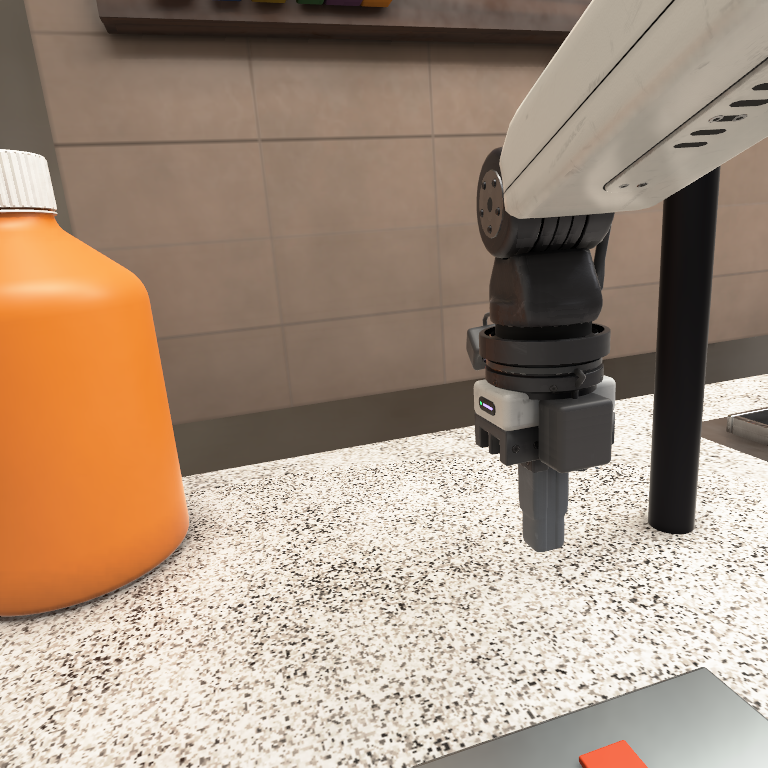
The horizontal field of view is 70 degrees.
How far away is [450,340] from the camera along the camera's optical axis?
1051 millimetres

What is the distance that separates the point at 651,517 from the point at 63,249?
1.716 feet

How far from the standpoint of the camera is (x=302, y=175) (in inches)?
35.79

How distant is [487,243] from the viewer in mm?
293

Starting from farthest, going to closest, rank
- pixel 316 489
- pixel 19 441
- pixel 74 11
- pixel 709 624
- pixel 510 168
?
pixel 74 11
pixel 316 489
pixel 19 441
pixel 709 624
pixel 510 168

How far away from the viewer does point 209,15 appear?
0.77 metres

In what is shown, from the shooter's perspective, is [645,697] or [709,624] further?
[709,624]

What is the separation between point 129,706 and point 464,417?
140.5cm

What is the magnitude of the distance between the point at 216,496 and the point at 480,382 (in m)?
0.39

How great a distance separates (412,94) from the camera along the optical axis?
0.93 m

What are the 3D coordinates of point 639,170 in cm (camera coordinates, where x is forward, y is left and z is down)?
(19.6, -9.2, -7.7)

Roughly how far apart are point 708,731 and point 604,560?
16.2 centimetres

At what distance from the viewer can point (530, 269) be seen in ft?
0.90

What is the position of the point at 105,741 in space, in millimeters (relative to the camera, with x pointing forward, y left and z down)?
(299, 153, 197)

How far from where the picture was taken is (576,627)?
1.172 ft

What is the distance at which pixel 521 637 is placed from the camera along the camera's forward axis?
352 millimetres

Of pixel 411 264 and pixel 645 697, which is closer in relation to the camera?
pixel 645 697

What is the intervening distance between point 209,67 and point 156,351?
58.9 cm

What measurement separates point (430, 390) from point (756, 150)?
0.95m

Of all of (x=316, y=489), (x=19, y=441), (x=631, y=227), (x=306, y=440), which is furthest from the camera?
(x=306, y=440)

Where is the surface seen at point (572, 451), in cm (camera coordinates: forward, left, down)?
(27.5, -9.5, 3.4)

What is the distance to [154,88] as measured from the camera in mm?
822

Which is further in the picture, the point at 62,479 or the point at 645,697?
the point at 62,479
